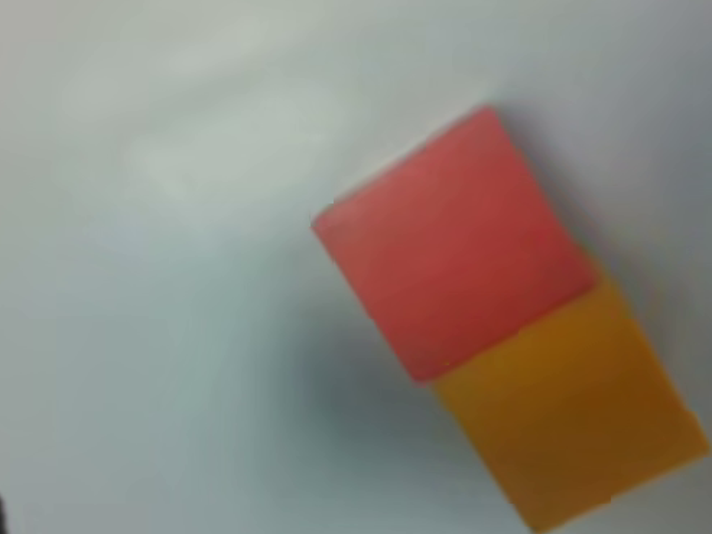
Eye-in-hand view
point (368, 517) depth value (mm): 216
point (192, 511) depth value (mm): 217
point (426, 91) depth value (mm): 199
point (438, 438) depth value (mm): 212
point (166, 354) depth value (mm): 211
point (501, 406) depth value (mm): 170
